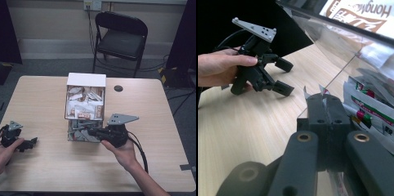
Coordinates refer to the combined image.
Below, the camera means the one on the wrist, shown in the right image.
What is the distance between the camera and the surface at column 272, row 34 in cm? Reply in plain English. Maybe 35.1 cm.
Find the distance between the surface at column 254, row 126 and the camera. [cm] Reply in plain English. The camera is 32.9 cm from the surface at column 254, row 126.
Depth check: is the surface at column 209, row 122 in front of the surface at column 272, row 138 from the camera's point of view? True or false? false
